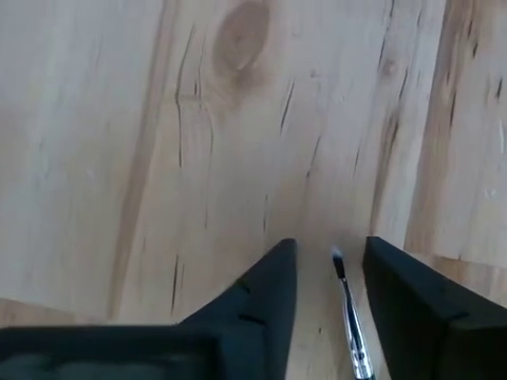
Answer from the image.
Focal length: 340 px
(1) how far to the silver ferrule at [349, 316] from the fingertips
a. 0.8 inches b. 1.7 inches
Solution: a.
